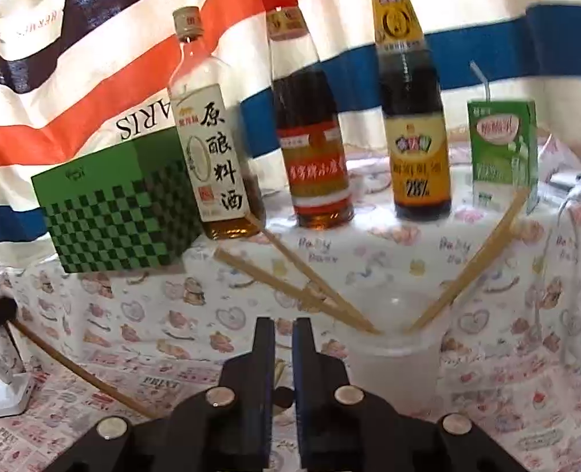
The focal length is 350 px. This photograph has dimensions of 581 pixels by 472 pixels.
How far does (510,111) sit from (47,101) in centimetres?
54.0

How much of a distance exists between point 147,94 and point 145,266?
23.4 cm

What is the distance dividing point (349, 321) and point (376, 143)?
0.180 metres

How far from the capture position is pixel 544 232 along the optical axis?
0.904 ft

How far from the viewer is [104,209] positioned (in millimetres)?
327

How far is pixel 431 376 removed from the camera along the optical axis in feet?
0.884

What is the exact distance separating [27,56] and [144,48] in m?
0.214

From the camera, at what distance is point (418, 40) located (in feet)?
0.842

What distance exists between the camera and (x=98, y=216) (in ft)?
1.090

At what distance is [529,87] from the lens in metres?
0.274

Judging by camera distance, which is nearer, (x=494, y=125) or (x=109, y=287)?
(x=494, y=125)

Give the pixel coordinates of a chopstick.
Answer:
(83, 368)

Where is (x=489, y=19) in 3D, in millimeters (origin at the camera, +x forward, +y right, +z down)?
(265, 205, -221)

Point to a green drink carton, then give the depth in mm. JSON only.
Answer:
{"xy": [504, 148], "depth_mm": 279}

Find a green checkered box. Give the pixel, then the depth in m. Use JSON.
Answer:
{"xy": [118, 205], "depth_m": 0.322}

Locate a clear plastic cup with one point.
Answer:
(392, 354)

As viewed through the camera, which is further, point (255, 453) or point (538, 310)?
point (538, 310)

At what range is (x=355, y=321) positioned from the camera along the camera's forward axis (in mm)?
265

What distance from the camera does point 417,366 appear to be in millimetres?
250

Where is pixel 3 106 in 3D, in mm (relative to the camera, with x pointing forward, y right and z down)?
(346, -404, -184)

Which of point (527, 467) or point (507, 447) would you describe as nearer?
point (527, 467)
